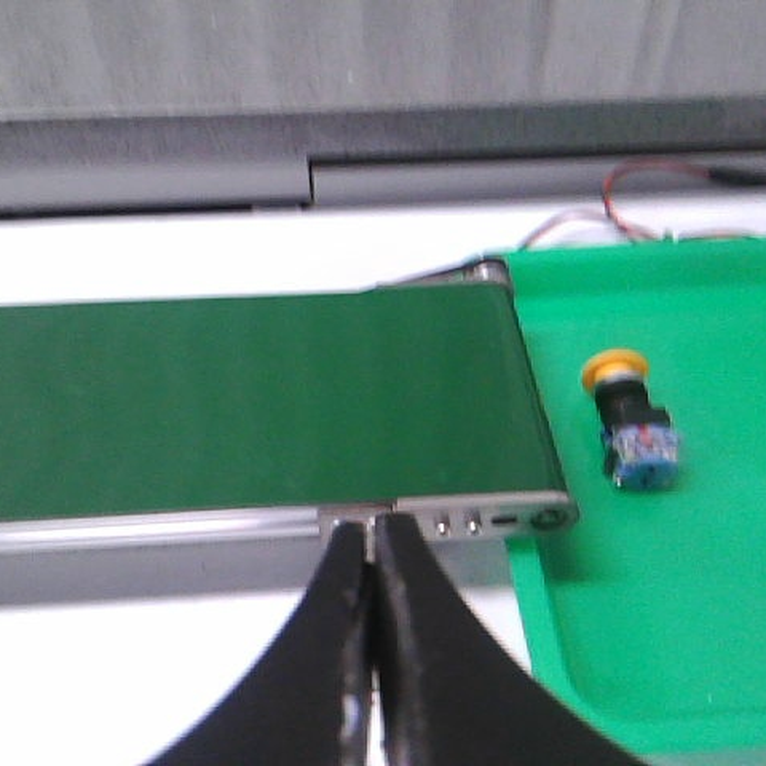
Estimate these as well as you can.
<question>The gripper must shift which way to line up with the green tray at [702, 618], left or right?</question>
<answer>Right</answer>
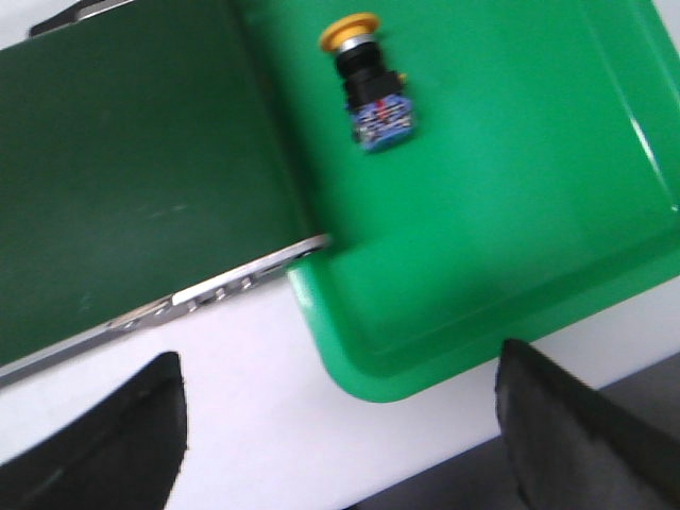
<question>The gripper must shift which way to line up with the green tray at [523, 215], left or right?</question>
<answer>Right</answer>
